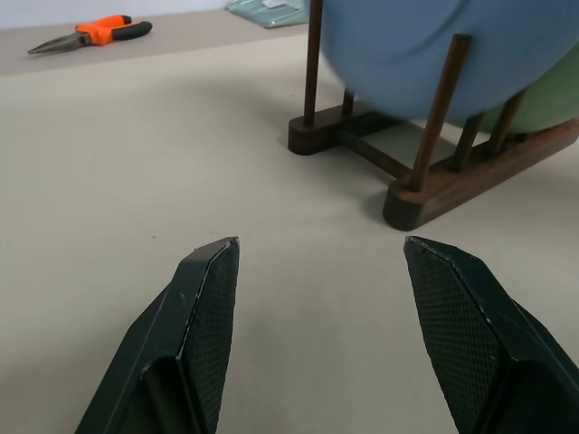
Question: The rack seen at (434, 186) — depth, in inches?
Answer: 8.2 in

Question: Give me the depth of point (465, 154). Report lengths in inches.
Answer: 8.3 in

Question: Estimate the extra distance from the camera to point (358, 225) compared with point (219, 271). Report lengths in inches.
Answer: 4.7 in

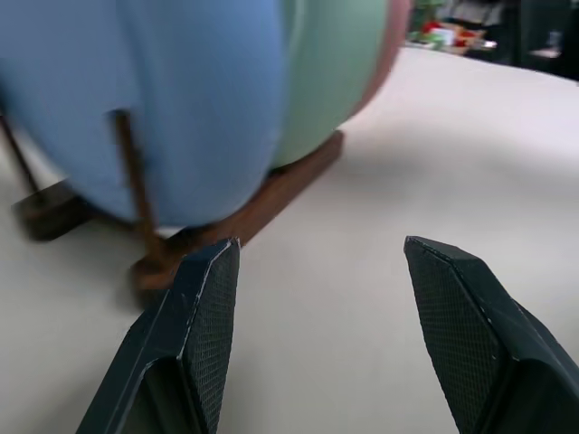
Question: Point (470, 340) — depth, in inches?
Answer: 2.6 in

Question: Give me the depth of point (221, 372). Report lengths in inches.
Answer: 3.1 in

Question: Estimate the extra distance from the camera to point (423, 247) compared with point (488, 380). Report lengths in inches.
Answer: 1.2 in

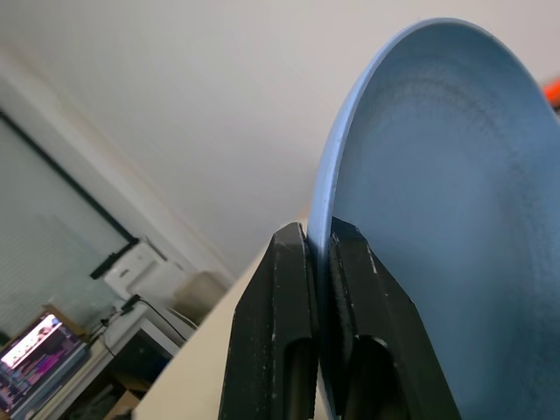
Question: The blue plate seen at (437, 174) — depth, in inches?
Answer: 6.0 in

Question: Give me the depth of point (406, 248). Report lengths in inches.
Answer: 5.4 in

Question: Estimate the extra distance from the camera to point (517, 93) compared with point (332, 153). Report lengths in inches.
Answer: 3.3 in

